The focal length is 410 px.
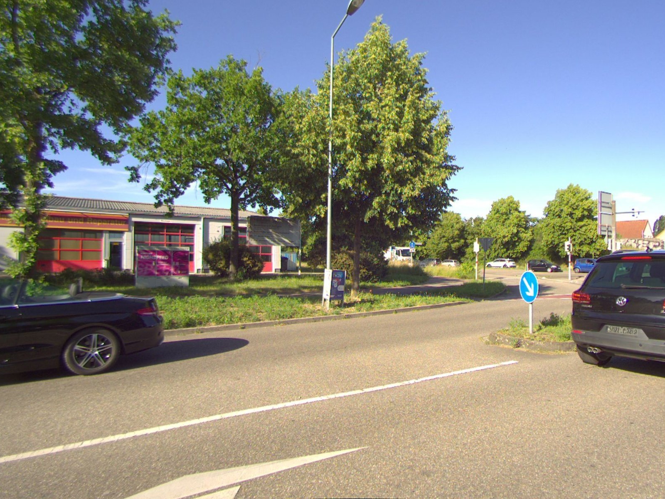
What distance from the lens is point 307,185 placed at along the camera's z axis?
13.5 meters

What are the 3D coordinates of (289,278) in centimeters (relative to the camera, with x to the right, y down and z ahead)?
(-221, 146, 2128)

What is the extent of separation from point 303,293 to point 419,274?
17101 millimetres

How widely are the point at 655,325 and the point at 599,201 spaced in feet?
109

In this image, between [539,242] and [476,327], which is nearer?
[476,327]

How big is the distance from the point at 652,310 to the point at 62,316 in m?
7.54

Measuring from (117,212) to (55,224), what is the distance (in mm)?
3431

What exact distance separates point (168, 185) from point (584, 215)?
59.5 meters

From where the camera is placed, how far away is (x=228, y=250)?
20.6 m

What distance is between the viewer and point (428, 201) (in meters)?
14.1

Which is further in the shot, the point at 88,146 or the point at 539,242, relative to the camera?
the point at 539,242

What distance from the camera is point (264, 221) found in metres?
23.6

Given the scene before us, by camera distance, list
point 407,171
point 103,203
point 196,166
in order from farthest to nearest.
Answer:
point 103,203
point 196,166
point 407,171

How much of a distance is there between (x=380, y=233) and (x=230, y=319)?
24.9 feet

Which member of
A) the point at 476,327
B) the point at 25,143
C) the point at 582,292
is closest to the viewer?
the point at 582,292

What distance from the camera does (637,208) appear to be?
35.2 meters

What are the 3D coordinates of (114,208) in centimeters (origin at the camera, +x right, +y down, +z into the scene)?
(-1432, -255, 2802)

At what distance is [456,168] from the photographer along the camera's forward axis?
13.8m

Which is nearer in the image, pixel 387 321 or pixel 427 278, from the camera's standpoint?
pixel 387 321

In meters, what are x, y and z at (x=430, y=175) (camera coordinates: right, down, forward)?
(3.15, -2.29, 12.98)

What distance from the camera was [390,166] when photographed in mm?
12235

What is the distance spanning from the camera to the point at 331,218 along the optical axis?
13975 millimetres

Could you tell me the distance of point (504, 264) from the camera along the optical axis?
54263 mm
